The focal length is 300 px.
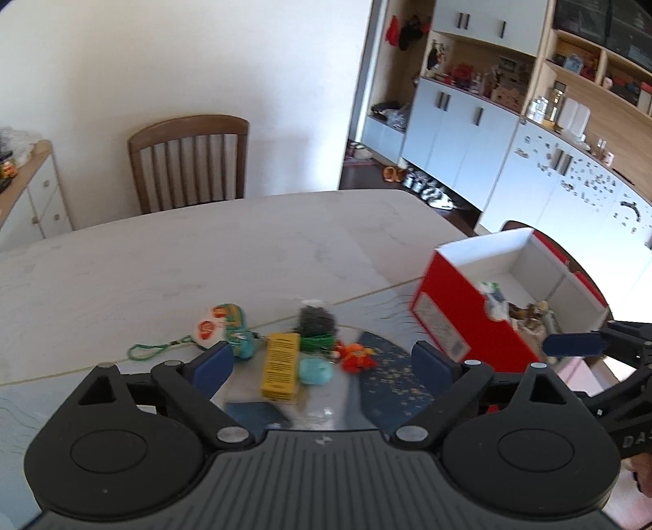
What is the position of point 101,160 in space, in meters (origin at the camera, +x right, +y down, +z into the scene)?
(-0.818, -0.410, 0.852)

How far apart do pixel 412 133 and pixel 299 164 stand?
1.573 metres

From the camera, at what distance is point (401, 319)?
15.89 inches

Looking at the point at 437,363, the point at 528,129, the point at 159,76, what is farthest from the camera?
the point at 528,129

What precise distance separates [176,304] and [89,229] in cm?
28.0

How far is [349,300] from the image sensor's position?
1.368 ft

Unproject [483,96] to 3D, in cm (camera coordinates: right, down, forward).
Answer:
(127.8, -140.8, 191.0)

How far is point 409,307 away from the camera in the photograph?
423 mm

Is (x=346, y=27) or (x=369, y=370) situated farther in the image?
(x=346, y=27)

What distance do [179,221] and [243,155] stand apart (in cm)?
67.6

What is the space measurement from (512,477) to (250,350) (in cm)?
29.0

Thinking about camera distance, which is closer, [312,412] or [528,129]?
[312,412]

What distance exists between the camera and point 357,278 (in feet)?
1.480

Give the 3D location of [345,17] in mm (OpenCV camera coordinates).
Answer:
(90, -1030, 921)

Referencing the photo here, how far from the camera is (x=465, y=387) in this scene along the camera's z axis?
0.081 m

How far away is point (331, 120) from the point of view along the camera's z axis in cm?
125.0

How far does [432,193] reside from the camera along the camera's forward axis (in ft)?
7.696

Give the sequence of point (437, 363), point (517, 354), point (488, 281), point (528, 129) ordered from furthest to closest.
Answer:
1. point (528, 129)
2. point (488, 281)
3. point (517, 354)
4. point (437, 363)

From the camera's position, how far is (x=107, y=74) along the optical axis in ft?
2.187

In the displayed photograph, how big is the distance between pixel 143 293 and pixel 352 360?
0.287m

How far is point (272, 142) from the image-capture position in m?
1.192

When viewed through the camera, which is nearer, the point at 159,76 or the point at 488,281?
the point at 488,281

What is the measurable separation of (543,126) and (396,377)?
1983mm
